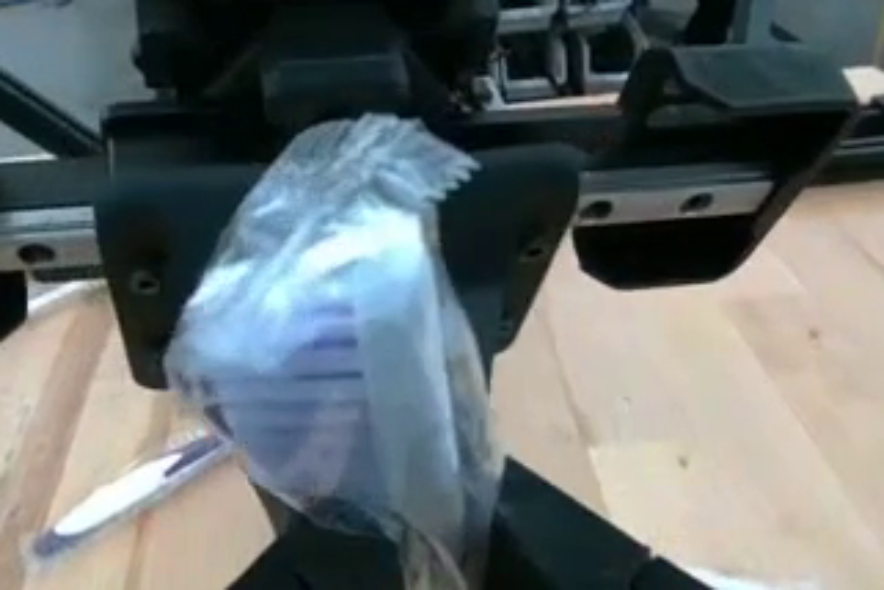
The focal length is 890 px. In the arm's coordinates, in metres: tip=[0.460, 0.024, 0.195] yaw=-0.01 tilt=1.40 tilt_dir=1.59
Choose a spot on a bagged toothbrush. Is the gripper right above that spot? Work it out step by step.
Bagged toothbrush: at (320, 359)
Spot straight below the gripper: (426, 474)
Gap right in the picture ≈ -0.009 m
Gap up in the picture ≈ -0.013 m (measured parallel to the ground, though from here the point appears above the landing spot)
Picture right, in the arm's axes = (cos(yaw), sin(yaw)) = (cos(-0.01), sin(-0.01)) = (1.000, -0.010)
Picture up, in the arm's axes = (-sin(yaw), cos(yaw)) = (0.010, 1.000)
Move = gap right · picture right + gap up · picture up = -0.009 · (1.000, -0.010) + (-0.013) · (0.010, 1.000) = (-0.009, -0.013) m
Goal = tip + move = (0.460, 0.024) + (-0.009, -0.013) = (0.451, 0.011) m
Distance to move = √((-0.009)² + (-0.013)²) = 0.016 m
Lined up (within 0.02 m)? 0.016 < 0.02, so yes
